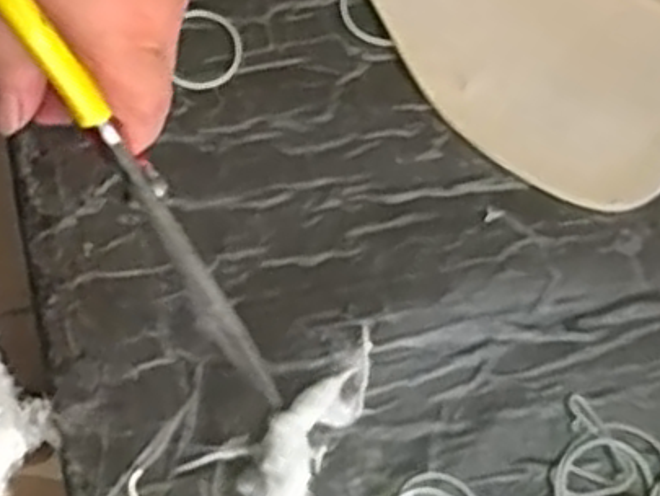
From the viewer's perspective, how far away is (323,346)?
47.7 centimetres

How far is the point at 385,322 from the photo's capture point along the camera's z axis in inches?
19.18

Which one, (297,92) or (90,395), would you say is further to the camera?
(297,92)

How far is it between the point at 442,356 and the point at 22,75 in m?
0.23

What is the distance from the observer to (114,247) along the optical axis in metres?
0.47

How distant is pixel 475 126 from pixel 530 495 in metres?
0.17

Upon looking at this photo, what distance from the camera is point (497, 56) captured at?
53.0 cm

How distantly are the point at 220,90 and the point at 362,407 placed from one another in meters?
0.16

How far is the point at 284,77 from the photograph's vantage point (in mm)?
516

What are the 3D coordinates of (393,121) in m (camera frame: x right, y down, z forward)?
(0.030, -0.061, 0.519)

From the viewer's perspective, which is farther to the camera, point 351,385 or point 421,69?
point 421,69

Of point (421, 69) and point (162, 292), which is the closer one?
point (162, 292)

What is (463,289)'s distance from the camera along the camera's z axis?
49.7 cm

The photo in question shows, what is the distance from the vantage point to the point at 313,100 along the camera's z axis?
514 mm

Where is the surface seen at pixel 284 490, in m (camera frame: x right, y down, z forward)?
(-0.019, 0.097, 0.443)

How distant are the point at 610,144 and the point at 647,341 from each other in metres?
0.09

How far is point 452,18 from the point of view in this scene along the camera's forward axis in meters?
0.53

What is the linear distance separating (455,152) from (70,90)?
249 millimetres

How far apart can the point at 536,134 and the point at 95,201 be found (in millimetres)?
211

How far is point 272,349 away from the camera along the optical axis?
18.65 inches

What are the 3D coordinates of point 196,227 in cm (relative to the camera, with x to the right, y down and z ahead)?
(-6.1, -0.9, 48.9)
